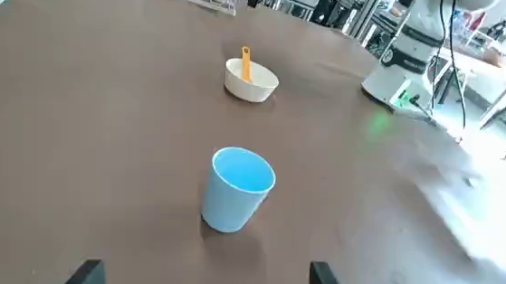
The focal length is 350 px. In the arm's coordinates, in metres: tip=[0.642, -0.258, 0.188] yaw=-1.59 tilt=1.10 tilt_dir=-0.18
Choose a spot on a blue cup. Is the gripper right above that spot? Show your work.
Blue cup: at (235, 193)
Going straight down, the gripper lands: below the image
Offset right in the image ≈ 0.049 m
Offset up in the image ≈ 0.181 m
Image right, in the arm's axes = (cos(yaw), sin(yaw)) = (cos(-1.59), sin(-1.59)) = (-0.019, -1.000)
Image up, in the arm's axes = (-sin(yaw), cos(yaw)) = (1.000, -0.019)
Move = offset right × image right + offset up × image up = 0.049 × (-0.019, -1.000) + 0.181 × (1.000, -0.019) = (0.180, -0.052) m
Target = tip + move = (0.642, -0.258) + (0.180, -0.052) = (0.822, -0.310) m
Distance to move = √(0.180² + (-0.052)²) = 0.187 m
Lined up (within 0.02 m)? 0.187 ≥ 0.02, so no
